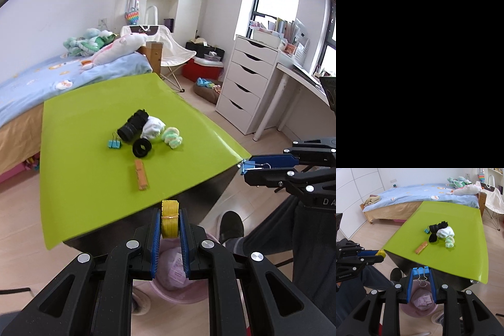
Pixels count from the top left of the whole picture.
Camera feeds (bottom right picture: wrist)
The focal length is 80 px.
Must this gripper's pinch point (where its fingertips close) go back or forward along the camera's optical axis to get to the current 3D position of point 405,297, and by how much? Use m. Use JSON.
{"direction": "back", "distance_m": 0.063}

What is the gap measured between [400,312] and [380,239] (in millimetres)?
964

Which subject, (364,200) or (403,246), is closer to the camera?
(403,246)

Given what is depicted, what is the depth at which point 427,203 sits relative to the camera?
58.9cm

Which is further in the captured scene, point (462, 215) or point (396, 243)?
point (462, 215)

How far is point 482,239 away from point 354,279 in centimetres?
56.2

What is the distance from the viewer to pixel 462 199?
49.7cm

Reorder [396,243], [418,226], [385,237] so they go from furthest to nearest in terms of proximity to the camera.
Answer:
[385,237]
[418,226]
[396,243]

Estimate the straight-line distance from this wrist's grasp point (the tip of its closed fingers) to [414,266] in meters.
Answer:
0.188

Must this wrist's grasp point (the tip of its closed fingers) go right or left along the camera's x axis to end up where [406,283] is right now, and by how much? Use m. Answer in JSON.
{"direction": "left", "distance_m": 0.018}

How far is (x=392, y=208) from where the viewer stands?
87.5 cm

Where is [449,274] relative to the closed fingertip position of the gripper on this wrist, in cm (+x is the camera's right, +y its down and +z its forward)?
(9.1, 3.5, 10.0)

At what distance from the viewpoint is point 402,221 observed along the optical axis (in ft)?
3.765

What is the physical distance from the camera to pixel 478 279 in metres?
0.189

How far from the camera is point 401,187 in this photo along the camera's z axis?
1.460 m

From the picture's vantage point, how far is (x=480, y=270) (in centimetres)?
20.7

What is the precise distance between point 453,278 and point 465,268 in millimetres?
54

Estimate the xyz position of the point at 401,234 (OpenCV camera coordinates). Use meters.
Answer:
(-0.094, -0.083, 0.378)

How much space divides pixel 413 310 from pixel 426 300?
0.116m

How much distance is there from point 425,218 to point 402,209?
56.2 centimetres

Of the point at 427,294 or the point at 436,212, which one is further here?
the point at 427,294

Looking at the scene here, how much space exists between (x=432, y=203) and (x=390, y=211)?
639 mm

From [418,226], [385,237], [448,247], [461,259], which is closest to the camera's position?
[461,259]

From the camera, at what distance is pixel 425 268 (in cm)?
12.7

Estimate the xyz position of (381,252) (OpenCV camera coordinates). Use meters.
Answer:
(-0.083, 0.001, 0.159)

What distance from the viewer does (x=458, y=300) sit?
0.206 feet

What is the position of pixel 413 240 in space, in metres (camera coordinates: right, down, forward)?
(-0.026, -0.047, 0.335)
